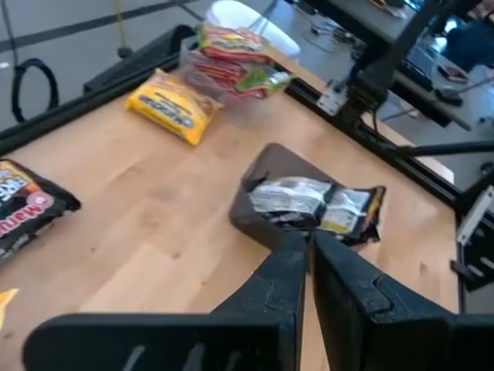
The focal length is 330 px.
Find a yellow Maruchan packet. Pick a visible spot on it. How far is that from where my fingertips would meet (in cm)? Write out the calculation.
Where the fingertips would meet: at (309, 247), depth: about 11.0 cm
Yellow Maruchan packet: at (165, 99), depth: about 56.8 cm
Forward = object depth - fingertip depth = 56.8 - 11.0 = 45.8 cm
Right of the fingertips: about -20.3 cm
Down from the fingertips: about -17.1 cm
Distance = sqrt(forward^2 + right^2 + down^2) = sqrt(45.8^2 + (-20.3)^2 + (-17.1)^2) = 52.9 cm
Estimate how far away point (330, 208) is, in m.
0.49
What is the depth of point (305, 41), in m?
3.25
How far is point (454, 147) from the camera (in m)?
0.76
